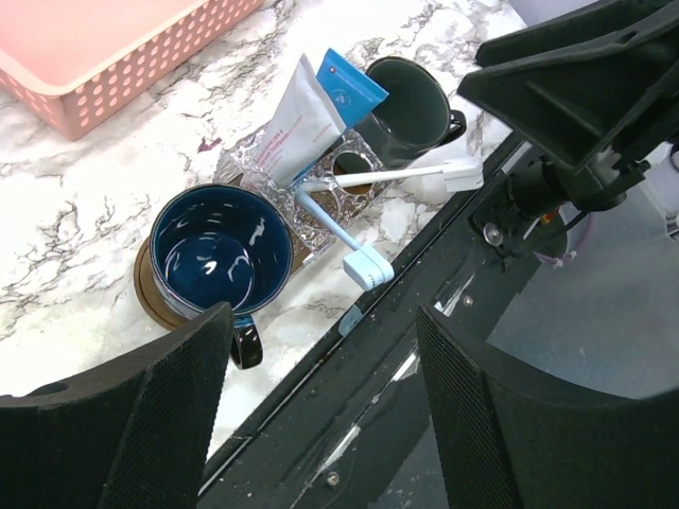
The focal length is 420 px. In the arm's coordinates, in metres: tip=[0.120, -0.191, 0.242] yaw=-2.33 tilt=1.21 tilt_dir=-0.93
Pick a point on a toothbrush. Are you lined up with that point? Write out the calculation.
Toothbrush: pixel (366, 265)
Spot straight below the gripper: (246, 345)
Gap right in the image ≈ 0.062 m
Gap up in the image ≈ 0.048 m
Image right, in the arm's axes = (cos(yaw), sin(yaw)) = (cos(-2.33), sin(-2.33)) = (-0.688, -0.725)
Image up, in the arm's axes = (-sin(yaw), cos(yaw)) = (0.725, -0.688)
Move = gap right × image right + gap up × image up = 0.062 × (-0.688, -0.725) + 0.048 × (0.725, -0.688) = (-0.008, -0.078) m
Target = tip + move = (0.120, -0.191) + (-0.008, -0.078) = (0.112, -0.269) m
Length of the move = √((-0.008)² + (-0.078)²) = 0.078 m
Lined up (within 0.02 m)? 0.078 ≥ 0.02, so no
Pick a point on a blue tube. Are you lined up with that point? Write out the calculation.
Blue tube: pixel (354, 94)
Spot straight below the gripper: (246, 345)
Gap right in the image ≈ 0.044 m
Gap up in the image ≈ 0.155 m
Image right, in the arm's axes = (cos(yaw), sin(yaw)) = (cos(-2.33), sin(-2.33)) = (-0.688, -0.725)
Image up, in the arm's axes = (-sin(yaw), cos(yaw)) = (0.725, -0.688)
Move = gap right × image right + gap up × image up = 0.044 × (-0.688, -0.725) + 0.155 × (0.725, -0.688) = (0.082, -0.139) m
Target = tip + move = (0.120, -0.191) + (0.082, -0.139) = (0.202, -0.330) m
Length of the move = √(0.082² + (-0.139)²) = 0.161 m
Lined up (within 0.02 m)? 0.161 ≥ 0.02, so no
